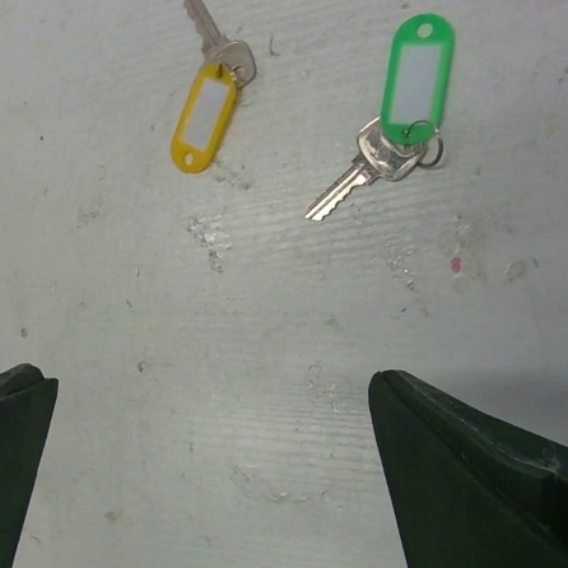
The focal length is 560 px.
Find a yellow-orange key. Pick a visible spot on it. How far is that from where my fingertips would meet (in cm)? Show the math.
Where the fingertips would meet: at (208, 372), depth ≈ 14.9 cm
Yellow-orange key: at (214, 92), depth ≈ 24.4 cm
Forward = object depth - fingertip depth = 24.4 - 14.9 = 9.5 cm
Right of the fingertips ≈ 0.1 cm
Down from the fingertips ≈ -11.2 cm
Distance = sqrt(forward^2 + right^2 + down^2) = sqrt(9.5^2 + 0.1^2 + (-11.2)^2) = 14.7 cm
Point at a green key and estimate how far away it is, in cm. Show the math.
Location: (417, 82)
Opposite edges: (388, 74), (447, 83)
Span in the image = sqrt((447 - 388)^2 + (83 - 74)^2) = 60 px
Real span ≈ 2.2 cm
Depth = focal length * real span / span in the image = 560 * 2.2 / 60 = 20.5 cm
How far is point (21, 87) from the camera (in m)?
0.294
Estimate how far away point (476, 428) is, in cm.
9.4
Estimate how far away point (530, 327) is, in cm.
19.9
